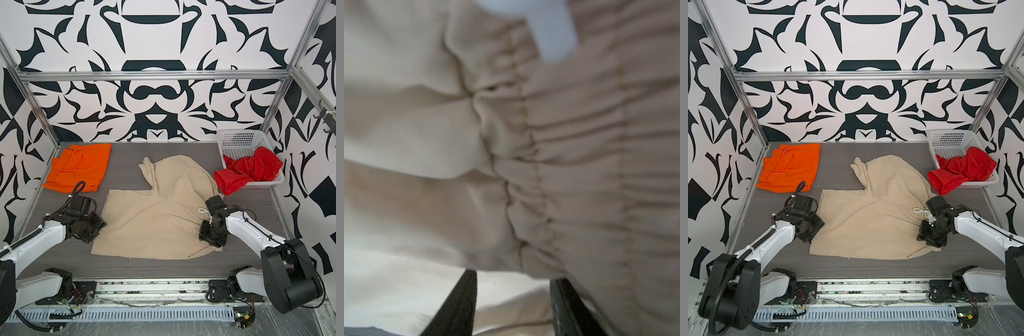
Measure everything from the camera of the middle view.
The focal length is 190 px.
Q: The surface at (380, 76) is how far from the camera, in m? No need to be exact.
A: Depth: 0.06 m.
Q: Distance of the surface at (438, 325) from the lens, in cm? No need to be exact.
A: Approximately 6 cm.
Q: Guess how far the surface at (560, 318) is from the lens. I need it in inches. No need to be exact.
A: Close to 3 in.
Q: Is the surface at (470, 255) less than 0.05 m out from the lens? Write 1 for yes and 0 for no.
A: 0
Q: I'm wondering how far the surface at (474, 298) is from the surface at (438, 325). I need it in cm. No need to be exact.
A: It's about 3 cm.
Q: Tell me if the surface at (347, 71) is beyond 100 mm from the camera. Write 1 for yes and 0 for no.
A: 0
